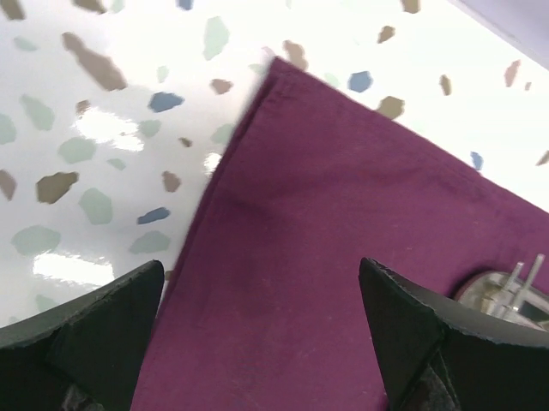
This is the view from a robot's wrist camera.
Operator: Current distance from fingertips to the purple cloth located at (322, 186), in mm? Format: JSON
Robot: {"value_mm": 70}
